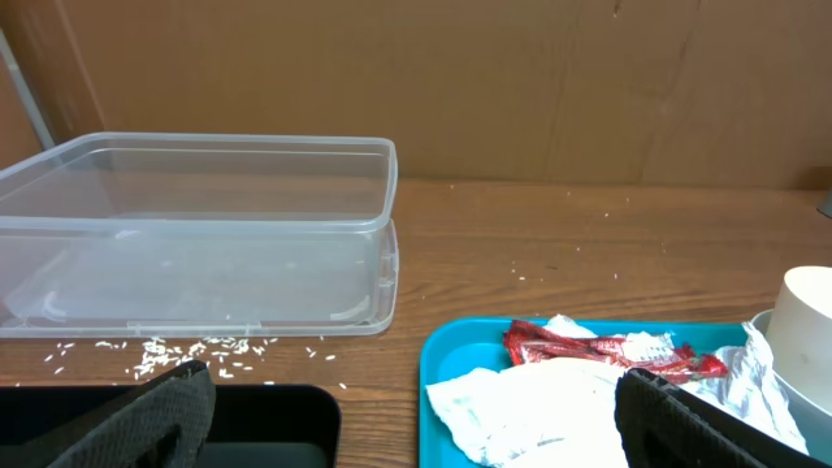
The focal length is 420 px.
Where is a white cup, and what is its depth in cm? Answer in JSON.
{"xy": [798, 336], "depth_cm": 24.9}
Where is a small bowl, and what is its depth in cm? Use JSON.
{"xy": [804, 410], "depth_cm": 24.0}
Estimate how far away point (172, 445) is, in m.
0.081
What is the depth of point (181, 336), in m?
0.329
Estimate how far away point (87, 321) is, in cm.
32.4
